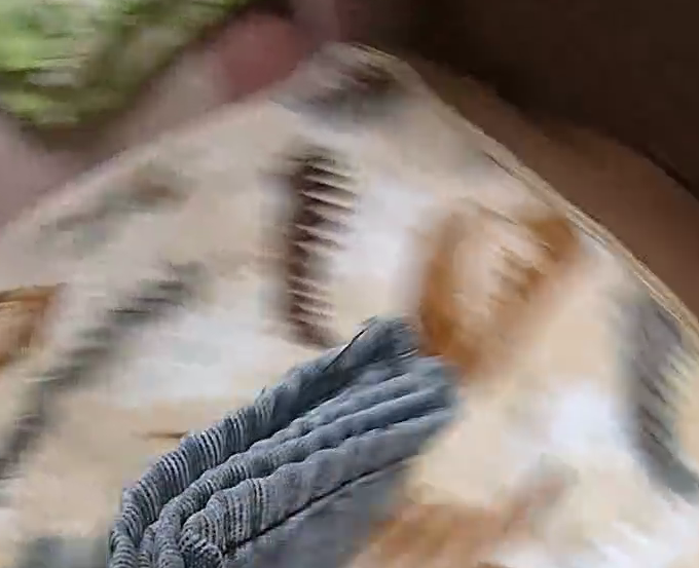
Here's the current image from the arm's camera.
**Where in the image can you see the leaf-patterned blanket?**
(584, 456)

